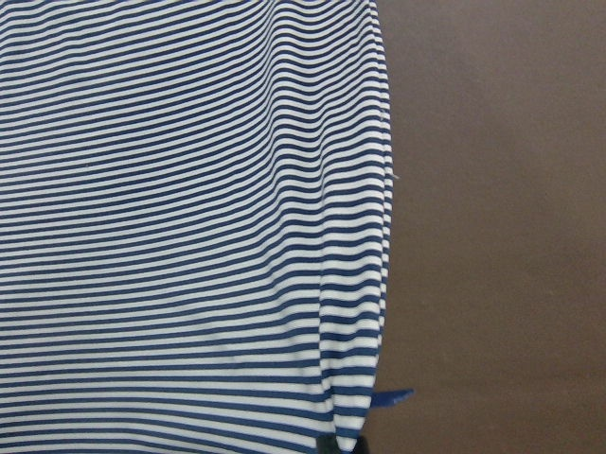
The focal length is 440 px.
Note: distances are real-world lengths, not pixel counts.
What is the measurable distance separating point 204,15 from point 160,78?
5.2cm

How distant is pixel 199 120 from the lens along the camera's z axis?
275 millimetres

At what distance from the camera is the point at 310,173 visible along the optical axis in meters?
0.231

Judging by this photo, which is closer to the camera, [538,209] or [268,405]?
[268,405]

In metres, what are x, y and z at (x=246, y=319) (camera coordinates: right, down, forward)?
(-0.029, 0.048, 0.224)

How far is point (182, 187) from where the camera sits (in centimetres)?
26.2

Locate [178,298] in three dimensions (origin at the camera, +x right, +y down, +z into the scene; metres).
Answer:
(-0.069, 0.040, 0.242)

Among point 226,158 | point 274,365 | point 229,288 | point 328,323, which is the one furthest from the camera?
point 226,158

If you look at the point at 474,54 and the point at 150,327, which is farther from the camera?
the point at 474,54

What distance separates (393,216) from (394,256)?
0.086 ft

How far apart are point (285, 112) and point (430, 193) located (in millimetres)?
104

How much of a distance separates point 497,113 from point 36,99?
0.303 m

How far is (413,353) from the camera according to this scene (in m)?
0.278

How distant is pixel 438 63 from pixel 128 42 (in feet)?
0.676

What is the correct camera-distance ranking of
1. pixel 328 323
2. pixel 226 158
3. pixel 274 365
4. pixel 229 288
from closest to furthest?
pixel 328 323 < pixel 274 365 < pixel 229 288 < pixel 226 158

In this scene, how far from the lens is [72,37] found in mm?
302

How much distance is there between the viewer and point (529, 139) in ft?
0.871

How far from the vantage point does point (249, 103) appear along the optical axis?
26.8 centimetres

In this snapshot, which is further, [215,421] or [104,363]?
[104,363]

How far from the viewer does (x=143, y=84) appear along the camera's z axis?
288 mm

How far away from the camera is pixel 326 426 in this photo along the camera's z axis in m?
0.187

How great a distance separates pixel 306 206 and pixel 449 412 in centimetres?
16.4

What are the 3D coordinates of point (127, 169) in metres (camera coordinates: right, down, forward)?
(-0.110, -0.035, 0.272)
